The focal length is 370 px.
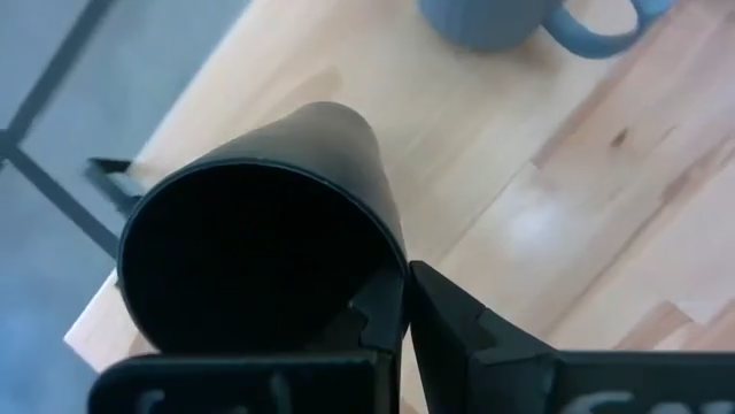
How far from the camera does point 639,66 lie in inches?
13.74

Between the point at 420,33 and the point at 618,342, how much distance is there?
36.4cm

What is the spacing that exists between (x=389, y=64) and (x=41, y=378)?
76.57 inches

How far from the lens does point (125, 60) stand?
137.0 cm

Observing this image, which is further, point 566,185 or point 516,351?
point 566,185

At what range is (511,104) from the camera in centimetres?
36.8

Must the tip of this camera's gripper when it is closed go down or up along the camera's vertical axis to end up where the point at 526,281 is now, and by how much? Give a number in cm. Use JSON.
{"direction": "down", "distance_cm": 5.2}

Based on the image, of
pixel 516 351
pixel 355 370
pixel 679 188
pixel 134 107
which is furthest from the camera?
pixel 134 107

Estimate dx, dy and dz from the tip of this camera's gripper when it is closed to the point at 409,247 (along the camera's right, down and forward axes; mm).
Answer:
(30, 20, 279)

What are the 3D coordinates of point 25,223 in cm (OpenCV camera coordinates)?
(-139.2, 5.3, 148.4)

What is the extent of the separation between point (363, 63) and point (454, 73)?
0.094 metres

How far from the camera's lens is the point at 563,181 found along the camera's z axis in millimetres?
363

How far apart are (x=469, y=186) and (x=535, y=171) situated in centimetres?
6.6

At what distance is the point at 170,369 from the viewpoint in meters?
0.035

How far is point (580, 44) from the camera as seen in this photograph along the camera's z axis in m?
0.167

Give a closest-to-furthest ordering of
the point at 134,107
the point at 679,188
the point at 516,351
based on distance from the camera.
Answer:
1. the point at 516,351
2. the point at 679,188
3. the point at 134,107

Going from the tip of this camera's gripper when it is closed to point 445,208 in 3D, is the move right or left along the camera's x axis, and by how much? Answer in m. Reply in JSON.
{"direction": "right", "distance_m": 0.066}

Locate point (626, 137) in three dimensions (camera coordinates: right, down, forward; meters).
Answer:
(0.245, -0.070, 0.353)

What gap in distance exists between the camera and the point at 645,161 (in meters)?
0.351

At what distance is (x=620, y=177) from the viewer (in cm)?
35.5

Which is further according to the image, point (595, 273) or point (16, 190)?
point (16, 190)

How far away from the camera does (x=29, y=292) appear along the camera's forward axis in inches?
58.81

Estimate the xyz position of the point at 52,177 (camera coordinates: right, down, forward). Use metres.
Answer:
(-1.256, -0.130, 1.449)

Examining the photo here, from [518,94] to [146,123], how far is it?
1.416 metres

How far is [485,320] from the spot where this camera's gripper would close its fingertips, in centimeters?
4.3

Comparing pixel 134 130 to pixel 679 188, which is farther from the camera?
pixel 134 130

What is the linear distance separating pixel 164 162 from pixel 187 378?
451 mm
